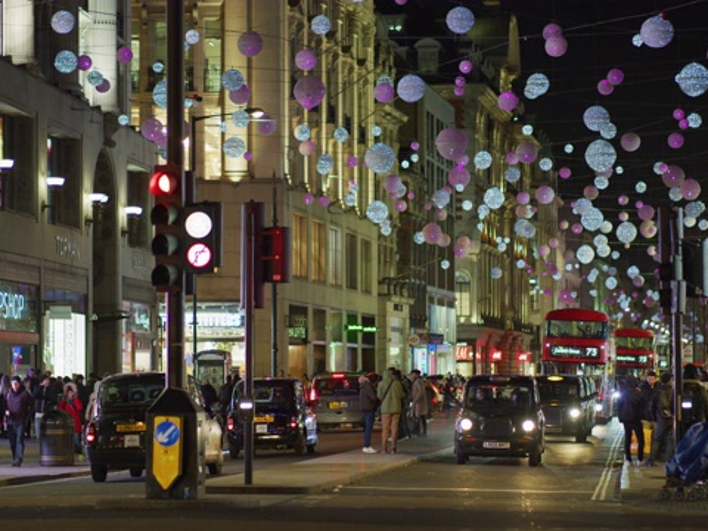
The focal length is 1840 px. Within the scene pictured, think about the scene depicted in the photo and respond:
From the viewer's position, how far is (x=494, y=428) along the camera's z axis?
34.7 m

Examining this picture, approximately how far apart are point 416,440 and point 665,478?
19498 mm

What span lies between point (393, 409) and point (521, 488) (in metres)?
9.86

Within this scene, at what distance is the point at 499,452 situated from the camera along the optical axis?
3467 centimetres

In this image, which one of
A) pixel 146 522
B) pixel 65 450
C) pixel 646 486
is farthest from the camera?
pixel 65 450

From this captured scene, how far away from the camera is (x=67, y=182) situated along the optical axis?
52.3 metres

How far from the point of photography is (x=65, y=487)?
2808 cm

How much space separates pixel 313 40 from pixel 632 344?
18.0 metres

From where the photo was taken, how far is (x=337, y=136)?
52967mm

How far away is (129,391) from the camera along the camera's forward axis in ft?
97.1

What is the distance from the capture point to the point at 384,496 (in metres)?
25.3

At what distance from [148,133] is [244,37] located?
33.4ft

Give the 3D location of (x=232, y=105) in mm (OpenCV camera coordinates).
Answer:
(-4537, -5967, 68548)

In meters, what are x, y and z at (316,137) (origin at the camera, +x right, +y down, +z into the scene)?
(-1.54, -5.23, 75.43)

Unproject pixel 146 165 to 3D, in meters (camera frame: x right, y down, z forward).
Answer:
(-6.71, -3.22, 59.54)

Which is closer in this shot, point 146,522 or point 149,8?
point 146,522

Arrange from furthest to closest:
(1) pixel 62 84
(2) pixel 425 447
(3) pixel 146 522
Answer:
(1) pixel 62 84 → (2) pixel 425 447 → (3) pixel 146 522

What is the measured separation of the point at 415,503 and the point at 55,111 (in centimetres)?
2860

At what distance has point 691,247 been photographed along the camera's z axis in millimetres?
26187

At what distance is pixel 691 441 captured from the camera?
80.3 feet

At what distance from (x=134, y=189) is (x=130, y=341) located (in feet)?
16.6

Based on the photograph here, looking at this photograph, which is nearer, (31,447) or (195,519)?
(195,519)

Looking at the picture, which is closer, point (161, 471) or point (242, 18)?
point (161, 471)
